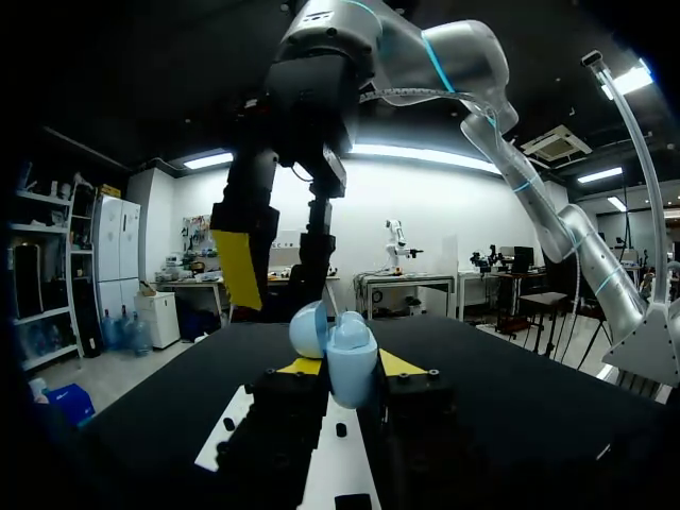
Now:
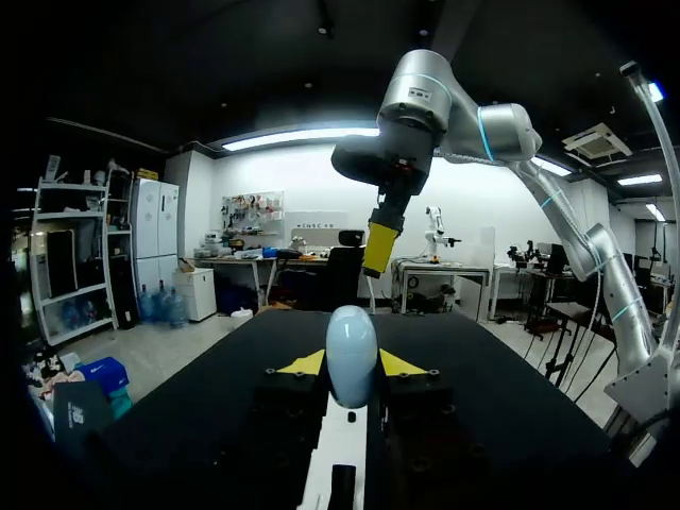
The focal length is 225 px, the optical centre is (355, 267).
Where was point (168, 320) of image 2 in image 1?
[132, 347]
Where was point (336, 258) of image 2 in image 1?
[298, 276]
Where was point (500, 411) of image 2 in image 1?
[512, 396]
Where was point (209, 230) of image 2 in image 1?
[170, 252]
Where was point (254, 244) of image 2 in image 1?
[214, 267]
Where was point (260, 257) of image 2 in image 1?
[221, 279]
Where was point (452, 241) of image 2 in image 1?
[414, 252]
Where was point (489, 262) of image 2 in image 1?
[453, 270]
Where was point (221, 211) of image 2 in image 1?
[181, 233]
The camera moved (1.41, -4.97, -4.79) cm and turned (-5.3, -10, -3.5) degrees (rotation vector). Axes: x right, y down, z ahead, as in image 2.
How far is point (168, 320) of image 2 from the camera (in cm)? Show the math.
In image 1: (132, 347)
Lens distortion: too large to triangulate
Depth by eye ≈ 194.2 cm
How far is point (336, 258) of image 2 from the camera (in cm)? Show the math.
In image 1: (298, 276)
Lens distortion: small
Corrected for the turn = (298, 276) rotated by (5.3, 10, 3.5) degrees = (339, 253)
Shift in y = 253 - 258 = -5 px, too small to triangulate
Depth by eye ≈ 210.8 cm
